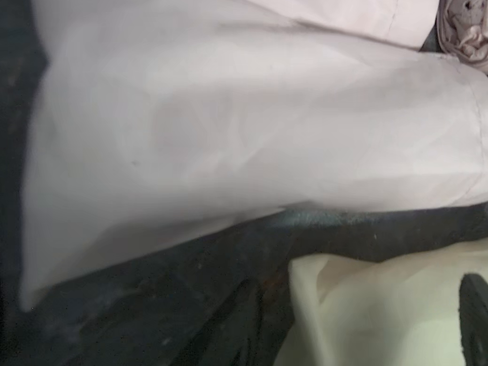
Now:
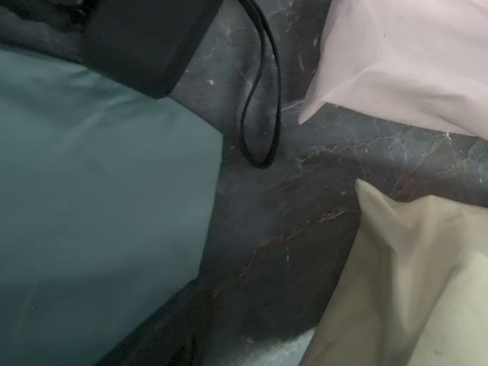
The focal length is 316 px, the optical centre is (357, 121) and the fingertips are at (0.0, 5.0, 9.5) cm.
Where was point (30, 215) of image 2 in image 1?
out of view
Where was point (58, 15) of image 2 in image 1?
out of view
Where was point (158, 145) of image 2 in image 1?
out of view
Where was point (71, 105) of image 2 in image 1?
out of view
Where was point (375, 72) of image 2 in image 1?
[135, 220]
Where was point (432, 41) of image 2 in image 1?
[246, 135]
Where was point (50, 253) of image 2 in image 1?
out of view
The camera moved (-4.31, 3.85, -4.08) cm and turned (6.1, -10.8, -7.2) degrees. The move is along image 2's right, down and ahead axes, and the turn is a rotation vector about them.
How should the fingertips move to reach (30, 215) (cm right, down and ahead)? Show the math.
Match in image 1: out of view, so can't triangulate
Depth ≈ 7.6 cm
Right of the camera ≈ -7.9 cm
Down from the camera ≈ 2.1 cm
From the fingertips = (right, down, depth) − fingertips = (-7.9, 2.1, 7.6) − (0.0, 5.0, 9.5) = (-7.9, -2.9, -1.9) cm
If I closed now, would that point be between the fingertips? no
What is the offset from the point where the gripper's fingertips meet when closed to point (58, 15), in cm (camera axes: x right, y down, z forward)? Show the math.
Match in image 1: out of view, so can't triangulate
Depth ≈ 8.4 cm
Right of the camera = (x − centre x) × depth ÷ focal length = (58 − 357) × 8.4 ÷ 316 = -7.9 cm
Down from the camera = (y − centre y) × depth ÷ focal length = (15 − 121) × 8.4 ÷ 316 = -2.8 cm
From the fingertips = (right, down, depth) − fingertips = (-7.9, -2.8, 8.4) − (0.0, 5.0, 9.5) = (-7.9, -7.8, -1.1) cm
If I closed now, would that point be between the fingertips? no
